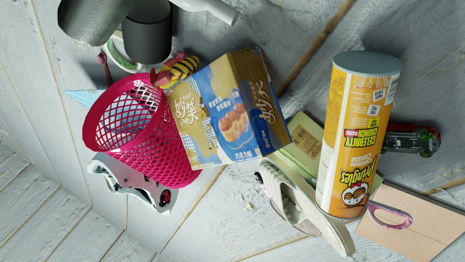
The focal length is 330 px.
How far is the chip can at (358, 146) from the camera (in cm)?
43.2
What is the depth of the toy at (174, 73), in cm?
57.9
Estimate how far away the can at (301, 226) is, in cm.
71.3
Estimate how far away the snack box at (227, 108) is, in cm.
55.2
